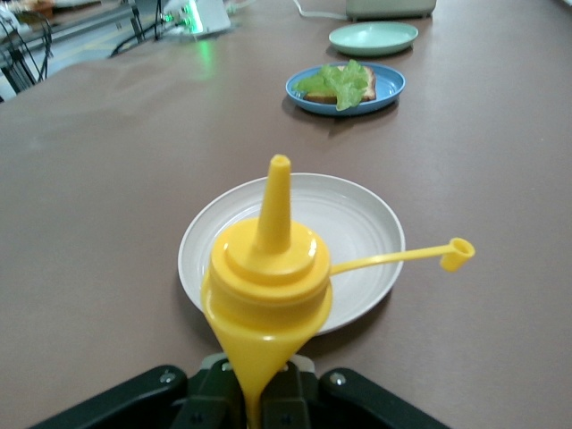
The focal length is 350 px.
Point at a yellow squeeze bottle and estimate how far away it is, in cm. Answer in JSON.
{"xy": [266, 286], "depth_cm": 9.8}
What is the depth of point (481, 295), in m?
0.275
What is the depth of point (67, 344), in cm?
27.6
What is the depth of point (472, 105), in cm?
52.8
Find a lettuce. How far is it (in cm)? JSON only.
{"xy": [346, 84], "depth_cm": 53.9}
